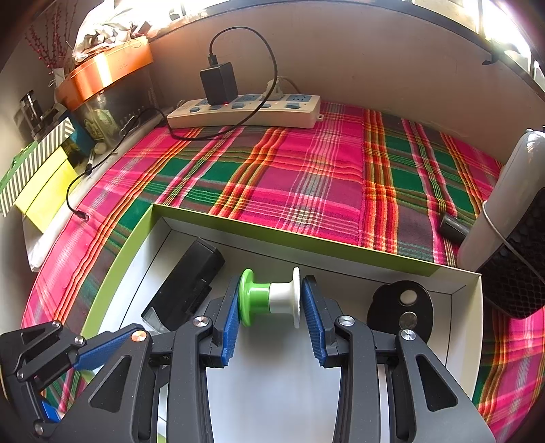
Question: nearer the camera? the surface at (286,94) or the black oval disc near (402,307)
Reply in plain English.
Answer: In the comparison between the surface at (286,94) and the black oval disc near (402,307), the closer to the camera is the black oval disc near (402,307).

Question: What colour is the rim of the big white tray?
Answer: Green

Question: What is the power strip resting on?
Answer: The power strip is resting on a plaid cloth.

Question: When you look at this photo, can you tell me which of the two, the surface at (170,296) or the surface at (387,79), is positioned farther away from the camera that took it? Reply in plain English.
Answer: Of the surface at (170,296) and the surface at (387,79), the more remote from the camera is the surface at (387,79).

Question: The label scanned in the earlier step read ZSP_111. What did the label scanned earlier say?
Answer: ZSP_111

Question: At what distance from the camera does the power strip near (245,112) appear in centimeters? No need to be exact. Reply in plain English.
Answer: The camera is separated from the power strip near (245,112) by 26 cm.

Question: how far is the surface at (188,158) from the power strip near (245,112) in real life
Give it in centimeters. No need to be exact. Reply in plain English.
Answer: Straight-line distance, the power strip near (245,112) to the surface at (188,158): 10 cm.

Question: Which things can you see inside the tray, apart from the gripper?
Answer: A spool-shaped object, a long black object and a black oval disc

